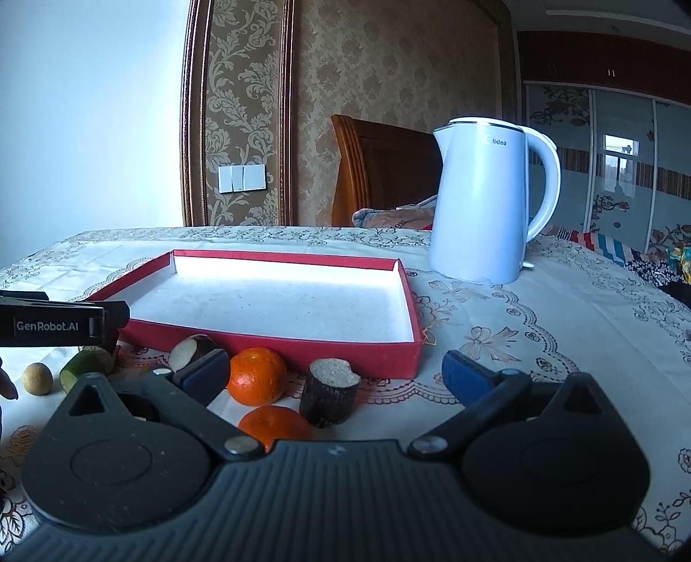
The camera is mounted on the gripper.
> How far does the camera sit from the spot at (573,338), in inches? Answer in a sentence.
The camera sees the spot at (573,338) at a depth of 10.6 in.
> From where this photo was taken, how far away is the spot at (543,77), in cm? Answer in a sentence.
The spot at (543,77) appears at a camera distance of 250.9 cm.
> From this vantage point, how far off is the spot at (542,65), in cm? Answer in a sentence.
The distance from the camera to the spot at (542,65) is 245.1 cm.
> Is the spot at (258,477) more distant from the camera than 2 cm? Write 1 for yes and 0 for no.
1
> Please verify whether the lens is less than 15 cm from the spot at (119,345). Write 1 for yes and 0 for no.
0
